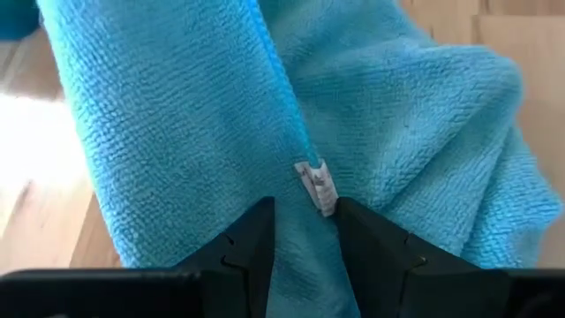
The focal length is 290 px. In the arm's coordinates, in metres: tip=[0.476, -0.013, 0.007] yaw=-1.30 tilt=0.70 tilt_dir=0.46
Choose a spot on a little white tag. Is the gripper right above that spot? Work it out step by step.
Little white tag: pixel (316, 185)
Spot straight below the gripper: (310, 211)
Offset right in the picture ≈ 0.003 m
Offset up in the picture ≈ 0.008 m
Picture right, in the arm's axes = (cos(yaw), sin(yaw)) = (cos(-1.30), sin(-1.30)) = (0.267, -0.964)
Picture up, in the arm's axes = (-sin(yaw), cos(yaw)) = (0.964, 0.267)
Move = offset right × picture right + offset up × picture up = 0.003 × (0.267, -0.964) + 0.008 × (0.964, 0.267) = (0.009, -0.001) m
Goal = tip + move = (0.476, -0.013) + (0.009, -0.001) = (0.485, -0.014) m
Length of the move = √(0.009² + (-0.001)²) = 0.009 m
Lined up (within 0.02 m)? 0.009 < 0.02, so yes
